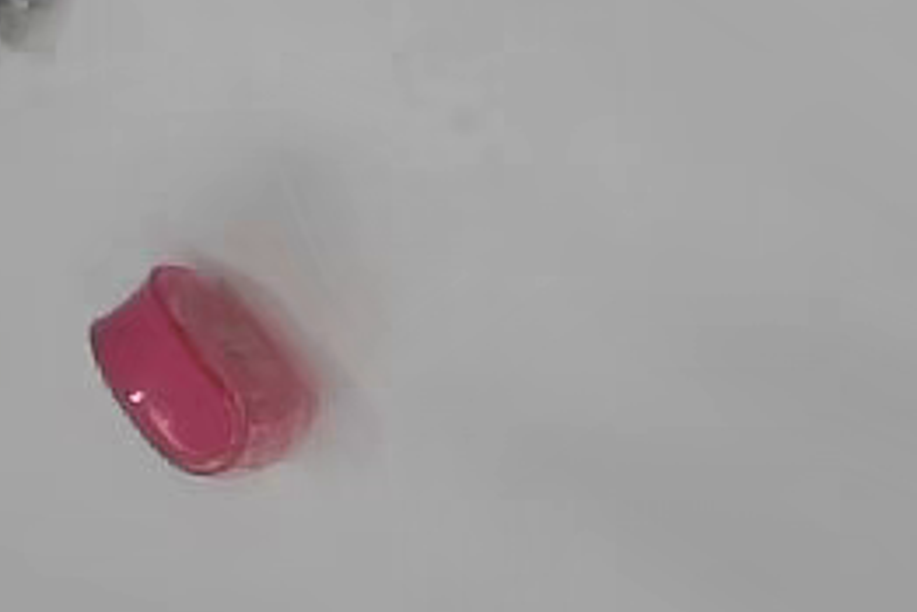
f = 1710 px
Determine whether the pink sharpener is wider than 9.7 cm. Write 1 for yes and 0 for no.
0
